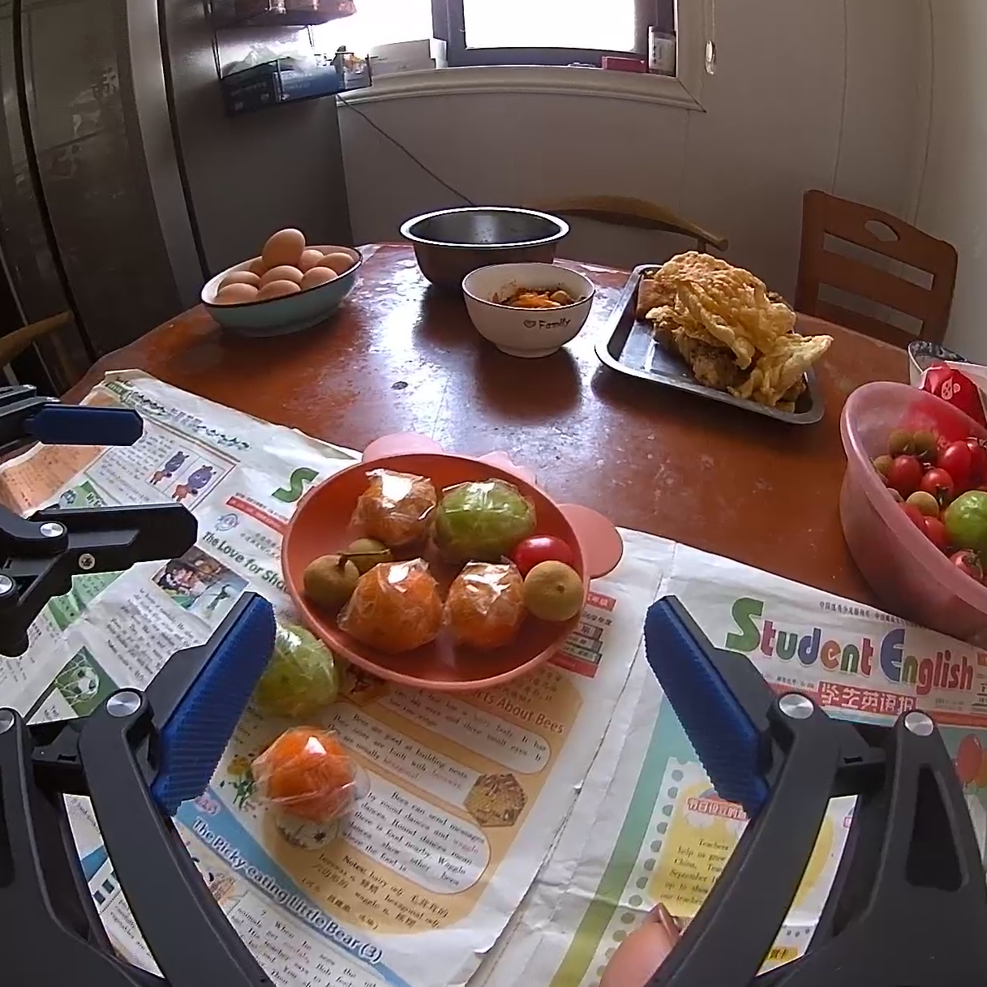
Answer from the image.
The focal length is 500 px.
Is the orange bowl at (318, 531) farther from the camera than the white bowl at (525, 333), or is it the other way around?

Farther: the white bowl

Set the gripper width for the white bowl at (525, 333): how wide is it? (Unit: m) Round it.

Close to 0.10 metres.

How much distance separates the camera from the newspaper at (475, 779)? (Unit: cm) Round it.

Roughly 18 centimetres.

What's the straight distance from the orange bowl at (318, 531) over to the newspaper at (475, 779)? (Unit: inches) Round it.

About 6 inches apart.

